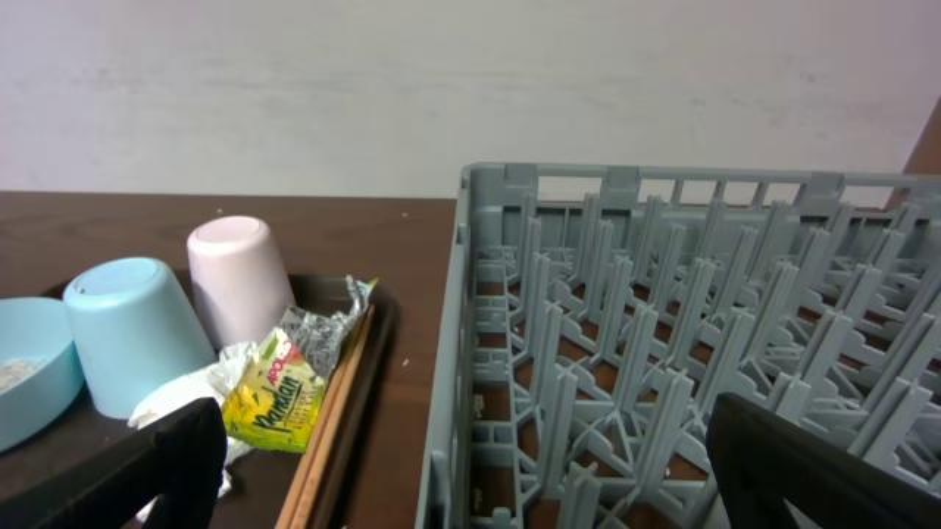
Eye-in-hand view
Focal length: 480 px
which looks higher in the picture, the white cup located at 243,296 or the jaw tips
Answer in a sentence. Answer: In the picture, the white cup located at 243,296 appears higher than the jaw tips.
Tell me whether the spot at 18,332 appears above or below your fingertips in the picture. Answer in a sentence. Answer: In the picture, the spot at 18,332 is above the fingertips.
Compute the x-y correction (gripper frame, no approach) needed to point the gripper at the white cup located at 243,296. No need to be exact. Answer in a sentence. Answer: To center the white cup located at 243,296 on the tool axis, the gripper moves 159mm left and 90mm down.
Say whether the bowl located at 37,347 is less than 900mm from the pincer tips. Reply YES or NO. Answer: YES
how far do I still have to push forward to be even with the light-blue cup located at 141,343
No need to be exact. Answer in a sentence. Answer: The approach depth from the fingertips to the light-blue cup located at 141,343 is about 163mm.
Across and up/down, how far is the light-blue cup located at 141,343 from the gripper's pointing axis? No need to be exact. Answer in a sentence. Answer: To center the light-blue cup located at 141,343 on the tool axis, the gripper moves 194mm left and 90mm down.
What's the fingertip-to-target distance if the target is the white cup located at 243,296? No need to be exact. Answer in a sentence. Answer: The Euclidean distance from the gripper fingertips to the white cup located at 243,296 is 288mm.
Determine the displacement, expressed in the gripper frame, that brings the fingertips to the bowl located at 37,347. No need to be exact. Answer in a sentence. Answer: The TCP reaches the bowl located at 37,347 after a tool-frame translation of 307mm left, 124mm down and 207mm forward.
